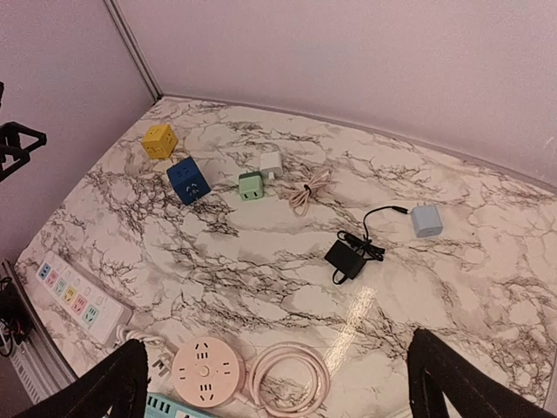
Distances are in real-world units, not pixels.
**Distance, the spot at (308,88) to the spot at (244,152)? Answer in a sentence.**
The real-world distance between the spot at (308,88) and the spot at (244,152) is approximately 20.2 centimeters.

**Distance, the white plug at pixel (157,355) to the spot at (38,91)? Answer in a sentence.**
The real-world distance between the white plug at pixel (157,355) and the spot at (38,91) is approximately 86.7 centimeters.

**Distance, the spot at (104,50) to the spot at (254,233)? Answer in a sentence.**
The real-world distance between the spot at (104,50) and the spot at (254,233) is approximately 74.5 centimeters.

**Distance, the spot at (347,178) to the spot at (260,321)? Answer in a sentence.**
The real-world distance between the spot at (347,178) and the spot at (260,321) is approximately 29.1 centimeters.

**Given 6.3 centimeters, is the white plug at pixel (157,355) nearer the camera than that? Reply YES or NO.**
NO.

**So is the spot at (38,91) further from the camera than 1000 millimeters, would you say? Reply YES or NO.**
NO.

